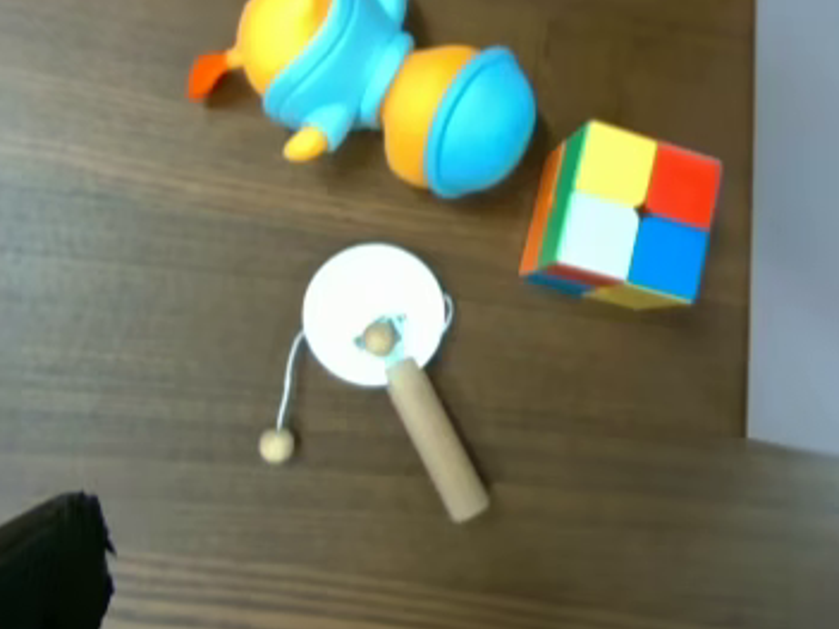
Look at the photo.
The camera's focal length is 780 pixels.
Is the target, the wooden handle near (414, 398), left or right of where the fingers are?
left
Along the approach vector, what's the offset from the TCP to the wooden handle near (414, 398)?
about 5.9in
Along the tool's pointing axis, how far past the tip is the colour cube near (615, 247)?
about 6.2in
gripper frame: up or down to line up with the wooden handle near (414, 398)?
down
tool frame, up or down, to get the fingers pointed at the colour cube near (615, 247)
down
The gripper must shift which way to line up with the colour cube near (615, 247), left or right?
right
